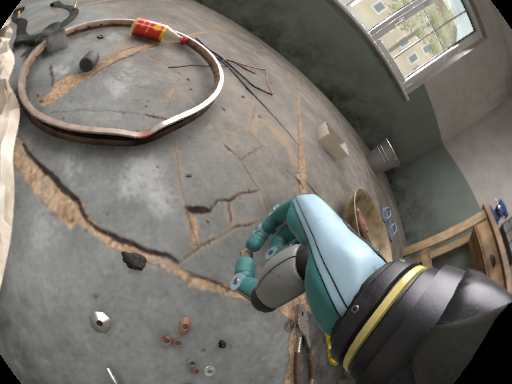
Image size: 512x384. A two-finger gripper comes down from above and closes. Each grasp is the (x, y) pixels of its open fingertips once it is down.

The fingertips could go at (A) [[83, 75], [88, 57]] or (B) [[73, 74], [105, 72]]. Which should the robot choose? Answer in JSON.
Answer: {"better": "A", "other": "misses"}

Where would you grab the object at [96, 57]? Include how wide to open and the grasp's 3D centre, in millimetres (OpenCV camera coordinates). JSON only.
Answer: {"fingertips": [[75, 66], [103, 63]], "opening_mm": 67, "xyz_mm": [-350, -266, 198]}

